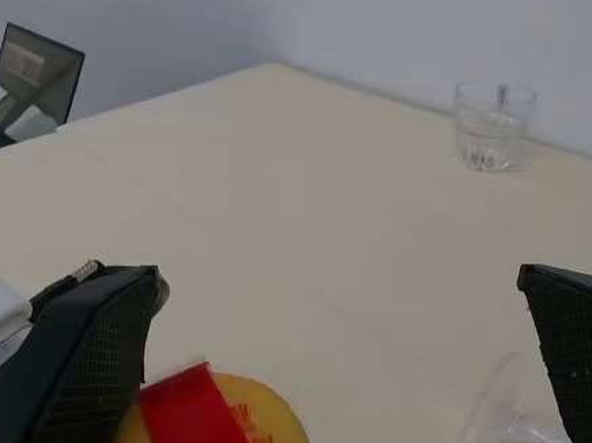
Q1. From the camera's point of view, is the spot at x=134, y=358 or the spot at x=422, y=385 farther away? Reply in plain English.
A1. That's the spot at x=422, y=385.

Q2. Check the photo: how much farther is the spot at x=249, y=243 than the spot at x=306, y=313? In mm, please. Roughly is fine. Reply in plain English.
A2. The spot at x=249, y=243 is 79 millimetres farther back.

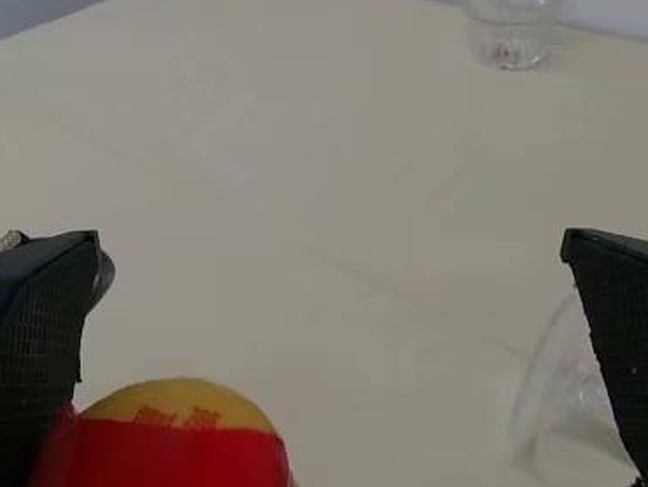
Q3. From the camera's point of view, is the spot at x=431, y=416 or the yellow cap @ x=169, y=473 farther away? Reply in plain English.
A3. That's the spot at x=431, y=416.

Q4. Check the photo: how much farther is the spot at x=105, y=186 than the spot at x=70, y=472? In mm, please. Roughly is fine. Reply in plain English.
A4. The spot at x=105, y=186 is 412 millimetres farther back.

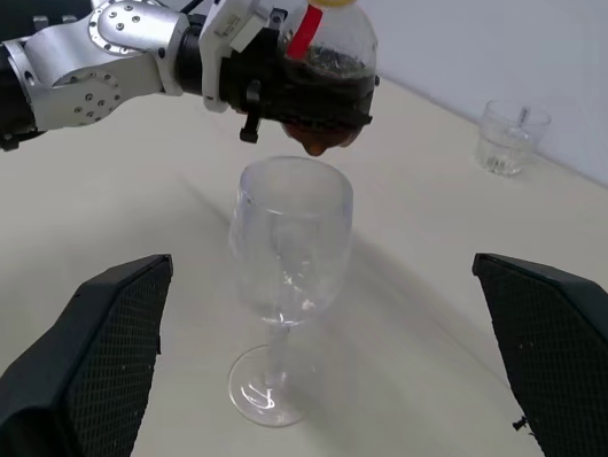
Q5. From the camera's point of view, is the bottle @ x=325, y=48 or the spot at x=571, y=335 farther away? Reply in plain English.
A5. That's the bottle @ x=325, y=48.

